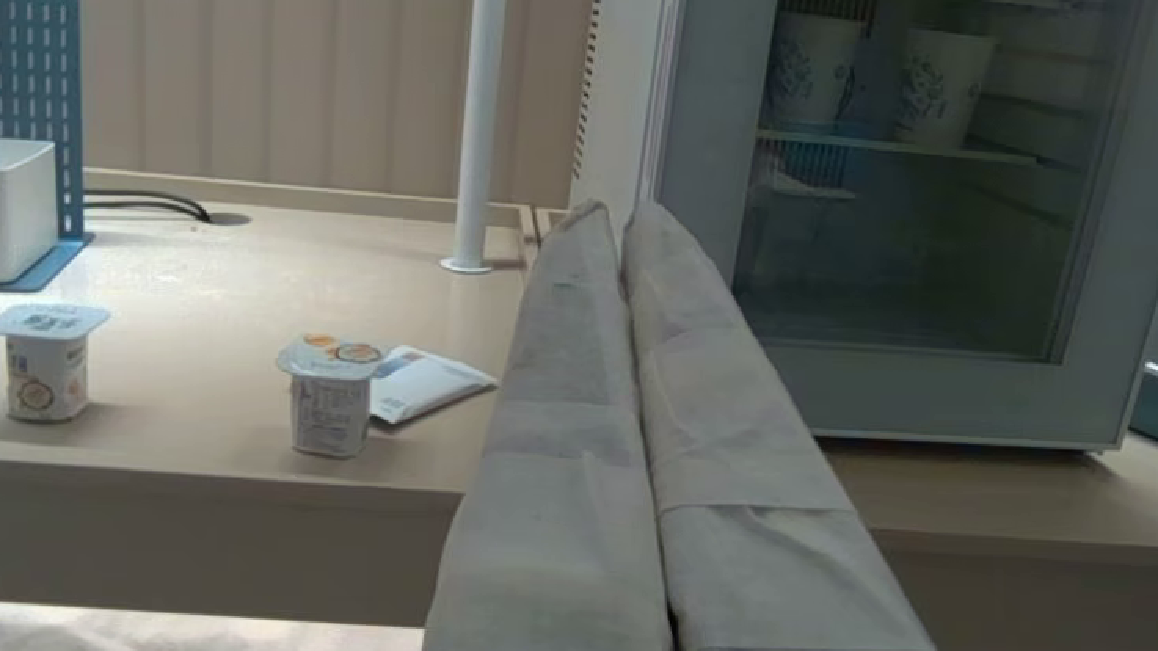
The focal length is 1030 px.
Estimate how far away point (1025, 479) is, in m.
0.731
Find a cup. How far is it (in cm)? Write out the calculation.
Pixel: (943, 57)
Edges: (935, 148), (952, 33)
Span in the image = √((952 - 935)² + (148 - 33)²) = 116 px
Physical span ≈ 7.8 cm
Distance from the camera = focal length · physical span / span in the image = 1030 · 7.8 / 116 = 69.3 cm
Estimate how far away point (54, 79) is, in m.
0.965
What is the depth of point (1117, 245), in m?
0.708
